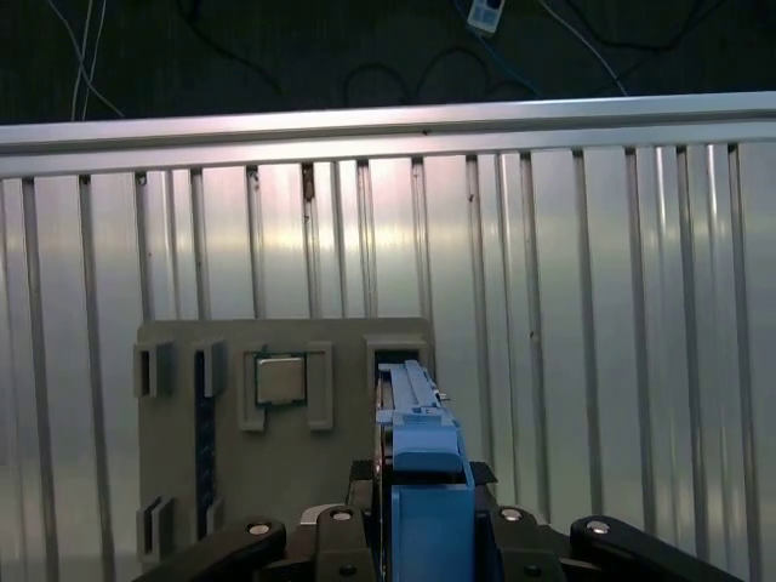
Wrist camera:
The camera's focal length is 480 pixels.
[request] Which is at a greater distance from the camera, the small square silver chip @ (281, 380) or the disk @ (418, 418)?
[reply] The farther one is the small square silver chip.
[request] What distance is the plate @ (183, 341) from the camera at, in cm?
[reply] Looks like 33.6 cm.
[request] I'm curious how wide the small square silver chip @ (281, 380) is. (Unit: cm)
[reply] Roughly 3.3 cm.
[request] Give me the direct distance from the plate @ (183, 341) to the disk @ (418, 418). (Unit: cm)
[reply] Around 24.4 cm.
